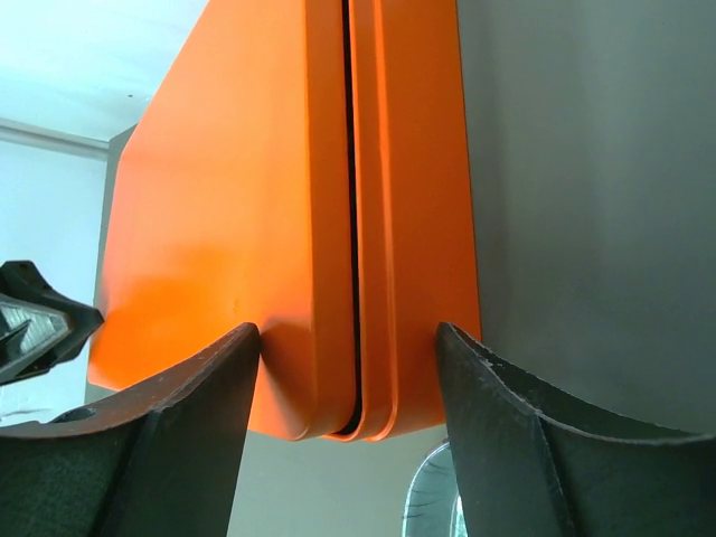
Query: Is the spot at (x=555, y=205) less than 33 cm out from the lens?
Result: yes
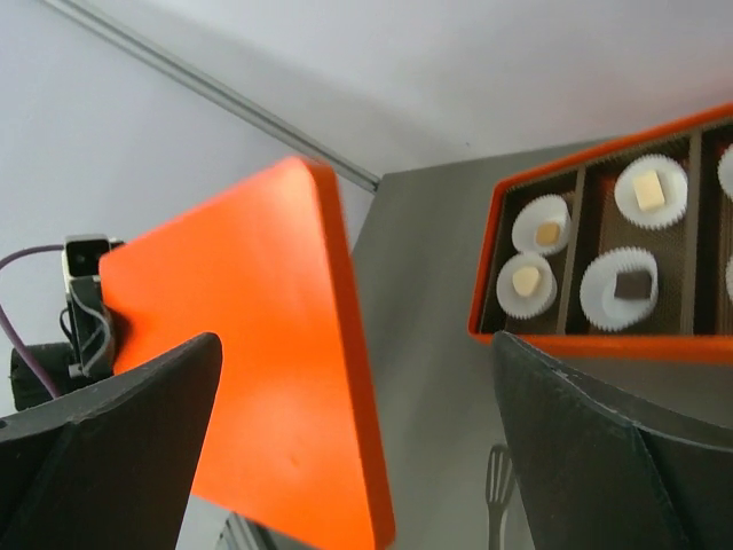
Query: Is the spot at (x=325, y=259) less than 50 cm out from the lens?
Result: yes
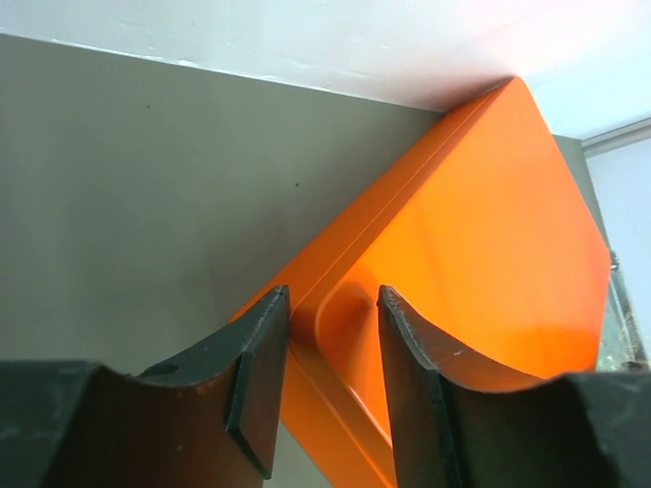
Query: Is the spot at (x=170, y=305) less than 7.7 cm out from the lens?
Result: no
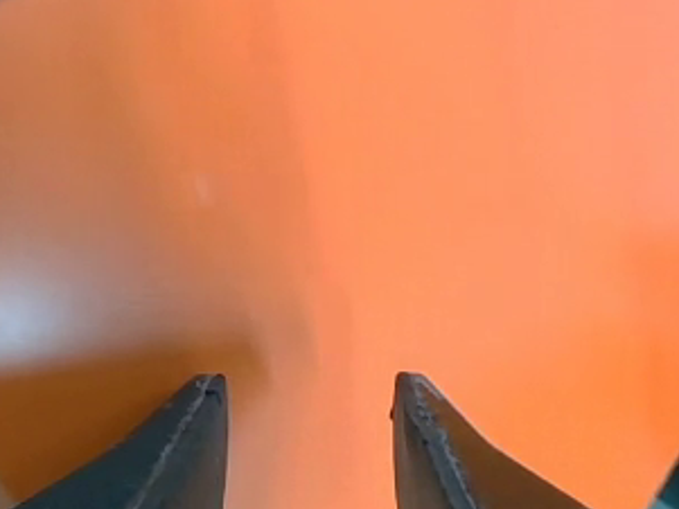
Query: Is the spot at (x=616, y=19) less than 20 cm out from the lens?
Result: no
